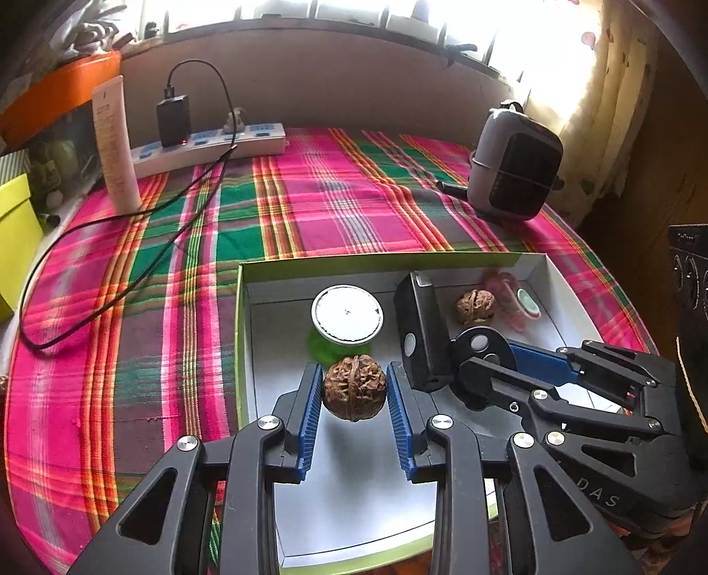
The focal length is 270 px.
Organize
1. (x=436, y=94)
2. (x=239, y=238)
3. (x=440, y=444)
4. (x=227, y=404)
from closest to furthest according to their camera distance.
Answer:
(x=440, y=444) < (x=227, y=404) < (x=239, y=238) < (x=436, y=94)

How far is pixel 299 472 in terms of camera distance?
0.06m

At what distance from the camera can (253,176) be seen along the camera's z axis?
260mm

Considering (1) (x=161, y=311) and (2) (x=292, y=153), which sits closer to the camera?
(1) (x=161, y=311)

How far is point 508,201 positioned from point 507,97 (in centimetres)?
51.6

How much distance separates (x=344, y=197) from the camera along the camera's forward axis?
25.3 centimetres

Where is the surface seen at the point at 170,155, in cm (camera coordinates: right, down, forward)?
(-22.9, -18.2, 24.8)

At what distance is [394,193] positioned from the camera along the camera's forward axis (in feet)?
0.88

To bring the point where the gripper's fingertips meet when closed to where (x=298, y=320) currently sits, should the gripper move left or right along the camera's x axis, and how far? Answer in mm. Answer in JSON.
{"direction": "left", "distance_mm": 32}

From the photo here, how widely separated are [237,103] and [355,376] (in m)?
0.51

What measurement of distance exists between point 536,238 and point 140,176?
51.9cm

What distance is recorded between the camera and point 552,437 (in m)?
0.07

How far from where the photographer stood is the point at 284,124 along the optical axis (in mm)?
430

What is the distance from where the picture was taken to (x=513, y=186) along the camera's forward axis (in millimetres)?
251

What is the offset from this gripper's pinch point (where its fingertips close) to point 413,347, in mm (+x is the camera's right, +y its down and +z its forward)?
(31, -10, 7)

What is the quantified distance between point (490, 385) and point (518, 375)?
0.01 metres

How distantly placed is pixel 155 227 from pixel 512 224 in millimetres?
394

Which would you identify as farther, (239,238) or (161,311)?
(239,238)

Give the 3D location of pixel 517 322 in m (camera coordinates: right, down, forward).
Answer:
(0.122, 0.016, 0.177)

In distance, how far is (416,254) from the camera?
16.1cm

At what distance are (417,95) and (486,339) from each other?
55.4 centimetres

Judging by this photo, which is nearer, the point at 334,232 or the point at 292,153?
the point at 334,232

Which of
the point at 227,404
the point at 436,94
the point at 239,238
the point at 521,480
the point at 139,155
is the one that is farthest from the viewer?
the point at 436,94

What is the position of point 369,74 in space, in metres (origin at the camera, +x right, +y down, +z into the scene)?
(0.030, -0.439, 0.395)

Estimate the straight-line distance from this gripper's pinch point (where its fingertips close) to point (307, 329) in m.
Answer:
0.04

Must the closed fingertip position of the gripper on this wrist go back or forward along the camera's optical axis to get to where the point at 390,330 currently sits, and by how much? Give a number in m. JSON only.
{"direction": "forward", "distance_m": 0.033}

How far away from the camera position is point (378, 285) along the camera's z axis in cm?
17.2
